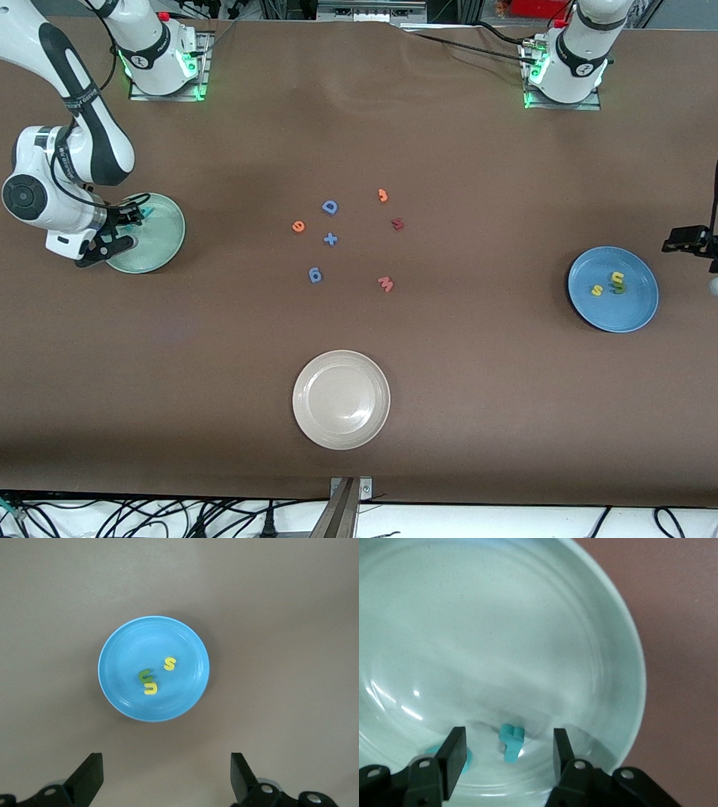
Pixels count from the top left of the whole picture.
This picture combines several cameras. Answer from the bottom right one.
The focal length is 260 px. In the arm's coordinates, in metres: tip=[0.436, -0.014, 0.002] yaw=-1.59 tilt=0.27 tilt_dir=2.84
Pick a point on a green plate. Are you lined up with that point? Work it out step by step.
Green plate: at (512, 606)
Going straight down, the gripper lands at: (510, 741)
Error right in the image ≈ 0.004 m
Error up in the image ≈ 0.086 m
Image right, in the arm's axes = (cos(yaw), sin(yaw)) = (cos(-1.59), sin(-1.59)) = (-0.019, -1.000)
Image up, in the arm's axes = (-sin(yaw), cos(yaw)) = (1.000, -0.019)
Move = error right × image right + error up × image up = 0.004 × (-0.019, -1.000) + 0.086 × (1.000, -0.019) = (0.086, -0.006) m
Target = tip + move = (0.436, -0.014) + (0.086, -0.006) = (0.522, -0.020) m
Length of the move = √(0.086² + (-0.006)²) = 0.086 m
Lined up (within 0.02 m)? 0.086 ≥ 0.02, so no
